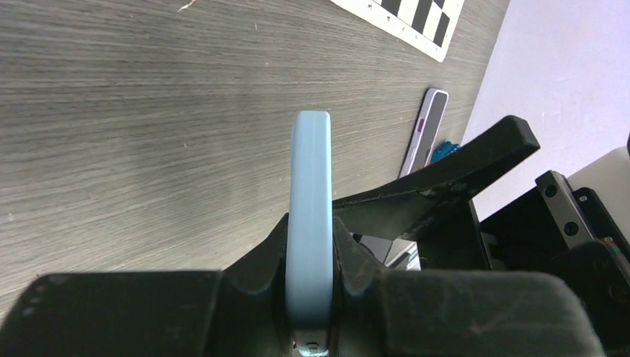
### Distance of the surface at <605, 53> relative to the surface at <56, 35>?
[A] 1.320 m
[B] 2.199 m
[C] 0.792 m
[C] 0.792 m

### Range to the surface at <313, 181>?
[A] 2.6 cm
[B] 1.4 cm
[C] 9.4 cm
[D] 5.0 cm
[C] 9.4 cm

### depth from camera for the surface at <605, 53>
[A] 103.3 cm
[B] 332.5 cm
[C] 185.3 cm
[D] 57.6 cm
[D] 57.6 cm

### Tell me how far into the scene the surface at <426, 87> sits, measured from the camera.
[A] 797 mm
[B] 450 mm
[B] 450 mm

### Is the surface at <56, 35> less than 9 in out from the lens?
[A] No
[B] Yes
[B] Yes

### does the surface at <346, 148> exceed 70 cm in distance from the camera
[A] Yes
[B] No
[B] No

